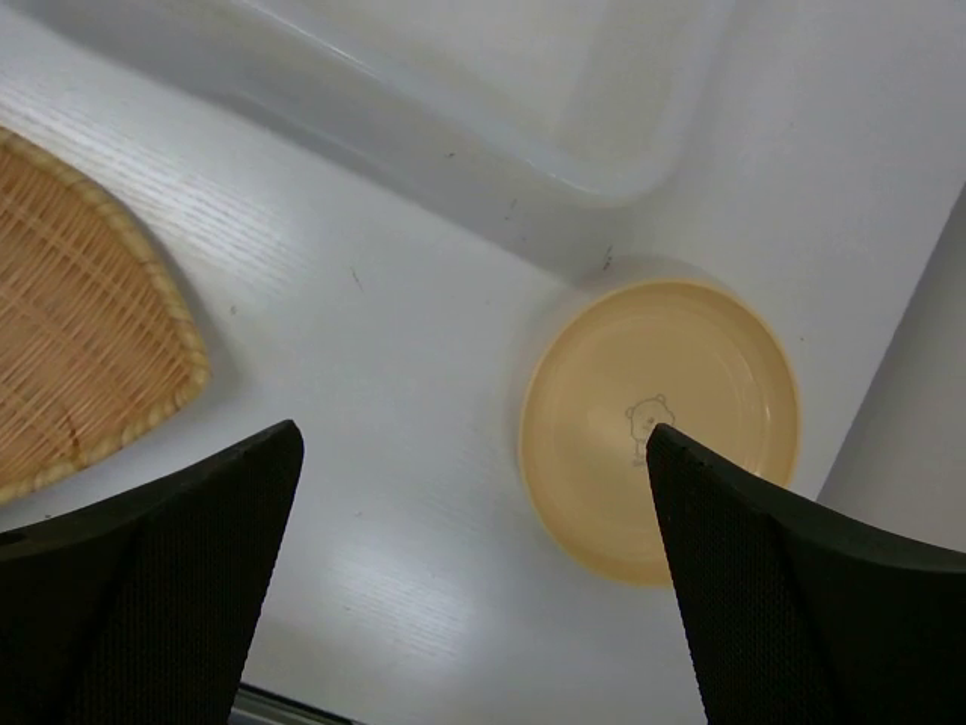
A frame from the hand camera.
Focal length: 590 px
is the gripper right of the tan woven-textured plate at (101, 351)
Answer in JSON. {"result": true}
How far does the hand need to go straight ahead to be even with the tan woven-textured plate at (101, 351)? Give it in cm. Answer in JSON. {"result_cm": 11.5}
